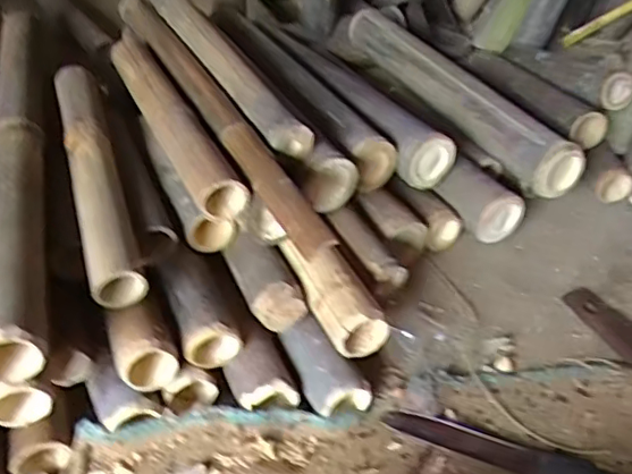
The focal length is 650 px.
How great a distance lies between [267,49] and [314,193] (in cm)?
32.4

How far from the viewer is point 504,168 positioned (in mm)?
916

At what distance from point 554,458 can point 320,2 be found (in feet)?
2.957

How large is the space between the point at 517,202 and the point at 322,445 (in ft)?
1.352

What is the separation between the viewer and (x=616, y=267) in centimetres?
84.3

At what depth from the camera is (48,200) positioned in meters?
0.694

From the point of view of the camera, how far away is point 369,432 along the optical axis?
0.647 metres

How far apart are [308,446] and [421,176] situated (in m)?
0.378

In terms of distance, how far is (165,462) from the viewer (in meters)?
0.611

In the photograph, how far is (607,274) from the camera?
2.730ft

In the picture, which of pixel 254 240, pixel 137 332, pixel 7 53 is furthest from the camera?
pixel 7 53

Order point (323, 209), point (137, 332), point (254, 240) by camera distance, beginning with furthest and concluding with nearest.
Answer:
point (323, 209) → point (254, 240) → point (137, 332)

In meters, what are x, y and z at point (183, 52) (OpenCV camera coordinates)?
(-0.179, -0.249, 0.875)

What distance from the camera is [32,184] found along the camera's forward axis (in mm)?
673

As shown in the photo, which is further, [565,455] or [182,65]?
[182,65]

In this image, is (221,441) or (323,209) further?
(323,209)

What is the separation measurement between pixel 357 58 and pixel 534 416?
0.737 m

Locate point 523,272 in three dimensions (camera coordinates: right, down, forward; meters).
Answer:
(0.267, 0.046, 0.836)

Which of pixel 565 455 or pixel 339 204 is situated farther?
pixel 339 204

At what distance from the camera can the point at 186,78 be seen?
2.683 ft

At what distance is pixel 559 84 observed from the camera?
3.417ft

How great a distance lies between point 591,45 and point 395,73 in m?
0.557

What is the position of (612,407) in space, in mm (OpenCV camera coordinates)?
(309, 178, 677)
